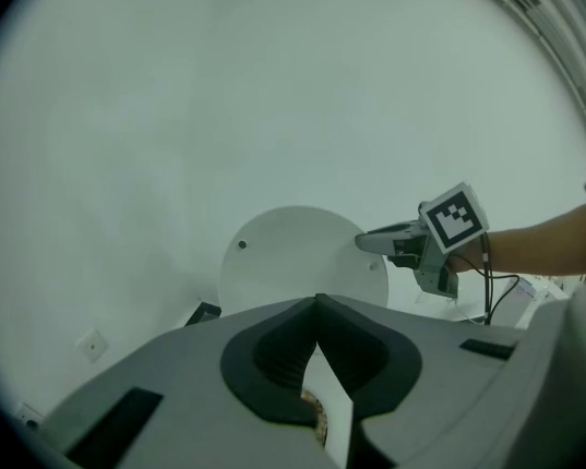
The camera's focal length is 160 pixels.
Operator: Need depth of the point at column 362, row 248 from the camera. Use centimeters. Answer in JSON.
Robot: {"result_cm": 24.8}
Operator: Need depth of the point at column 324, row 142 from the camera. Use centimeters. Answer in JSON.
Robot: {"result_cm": 49.5}
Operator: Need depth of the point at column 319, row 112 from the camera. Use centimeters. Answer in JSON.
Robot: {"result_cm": 45.9}
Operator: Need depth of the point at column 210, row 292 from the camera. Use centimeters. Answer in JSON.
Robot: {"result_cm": 85.9}
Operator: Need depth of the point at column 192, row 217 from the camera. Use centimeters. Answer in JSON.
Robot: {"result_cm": 68.8}
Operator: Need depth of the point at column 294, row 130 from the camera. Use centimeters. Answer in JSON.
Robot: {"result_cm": 49.5}
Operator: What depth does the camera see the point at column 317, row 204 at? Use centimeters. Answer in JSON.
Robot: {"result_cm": 58.4}
